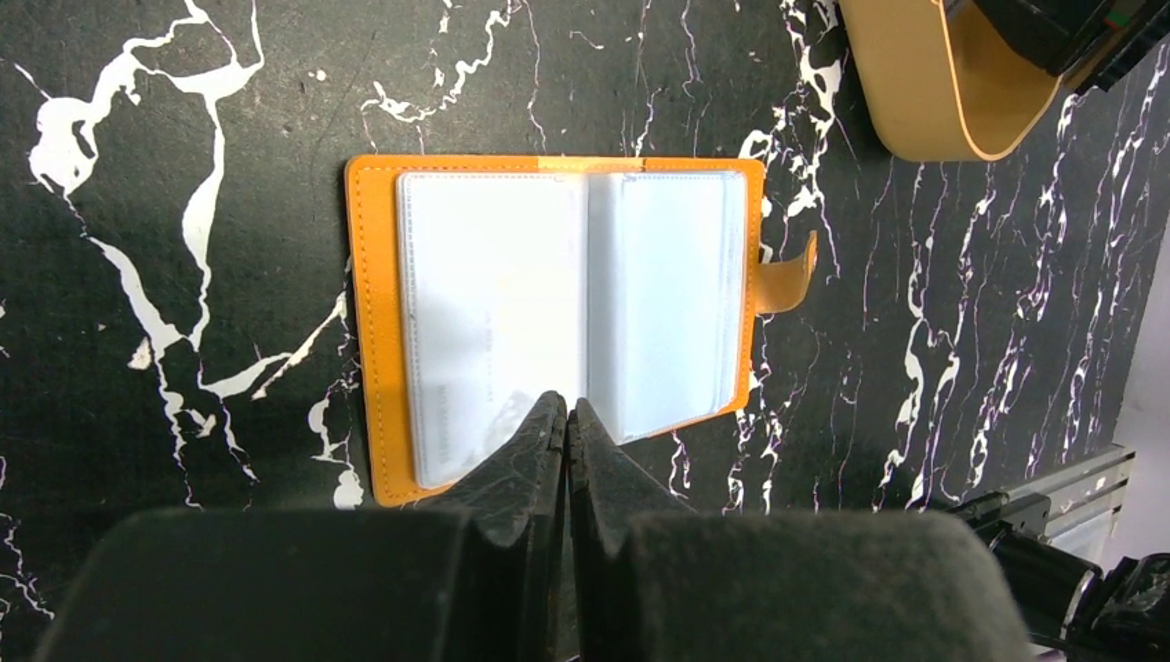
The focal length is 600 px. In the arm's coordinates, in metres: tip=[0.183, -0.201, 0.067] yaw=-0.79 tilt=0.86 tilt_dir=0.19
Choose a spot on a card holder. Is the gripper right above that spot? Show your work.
Card holder: at (553, 290)
Spot straight below the gripper: (489, 370)
Offset right in the image: about 0.023 m
Offset up in the image: about 0.024 m
Image right, in the arm's axes = (cos(yaw), sin(yaw)) = (cos(-0.79), sin(-0.79)) = (0.704, -0.710)
Image up, in the arm's axes = (-sin(yaw), cos(yaw)) = (0.710, 0.704)
Move = offset right * image right + offset up * image up = 0.023 * (0.704, -0.710) + 0.024 * (0.710, 0.704) = (0.033, 0.001) m
Goal = tip + move = (0.183, -0.201) + (0.033, 0.001) = (0.216, -0.200) m
Distance to move = sqrt(0.033^2 + 0.001^2) = 0.033 m
Lined up (within 0.02 m)? 0.033 >= 0.02, so no
